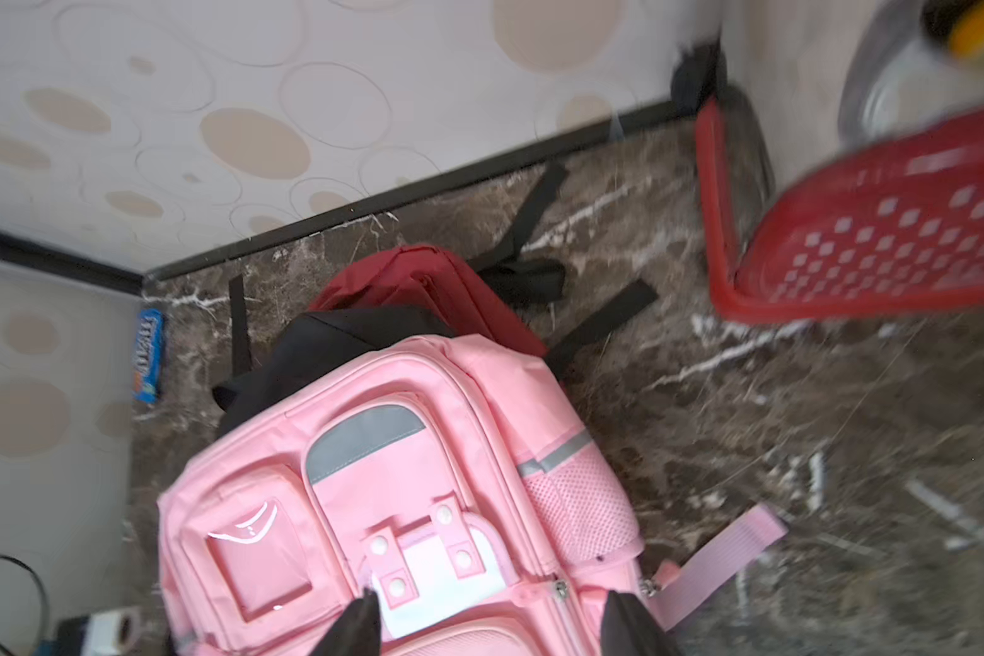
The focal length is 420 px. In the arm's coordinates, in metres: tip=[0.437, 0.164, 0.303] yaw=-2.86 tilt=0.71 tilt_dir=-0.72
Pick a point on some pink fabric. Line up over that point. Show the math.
Pink fabric: pixel (756, 529)
Spot straight below the gripper: (638, 482)
Gap right in the image: about 0.085 m
Gap up in the image: about -0.030 m
Image right, in the arm's axes = (cos(yaw), sin(yaw)) = (cos(-2.86), sin(-2.86)) = (-0.961, -0.278)
Image up, in the arm's axes = (-sin(yaw), cos(yaw)) = (0.278, -0.961)
Move = gap right * image right + gap up * image up = 0.085 * (-0.961, -0.278) + (-0.030) * (0.278, -0.961) = (-0.090, 0.005) m
New position = tip + move = (0.437, 0.164) + (-0.090, 0.005) = (0.347, 0.169) m
Distance to move = sqrt((-0.090)^2 + 0.005^2) = 0.090 m
Lined up already (within 0.02 m)? 0.090 >= 0.02, so no
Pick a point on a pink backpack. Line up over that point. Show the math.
Pink backpack: pixel (425, 482)
Spot straight below the gripper: (638, 482)
Gap right in the image: about -0.131 m
Gap up in the image: about 0.006 m
Image right, in the arm's axes = (cos(yaw), sin(yaw)) = (cos(-2.86), sin(-2.86)) = (-0.961, -0.278)
Image up, in the arm's axes = (-sin(yaw), cos(yaw)) = (0.278, -0.961)
Move = gap right * image right + gap up * image up = -0.131 * (-0.961, -0.278) + 0.006 * (0.278, -0.961) = (0.128, 0.031) m
New position = tip + move = (0.437, 0.164) + (0.128, 0.031) = (0.565, 0.195) m
Distance to move = sqrt(0.128^2 + 0.031^2) = 0.132 m
Lined up already (within 0.02 m)? 0.132 >= 0.02, so no
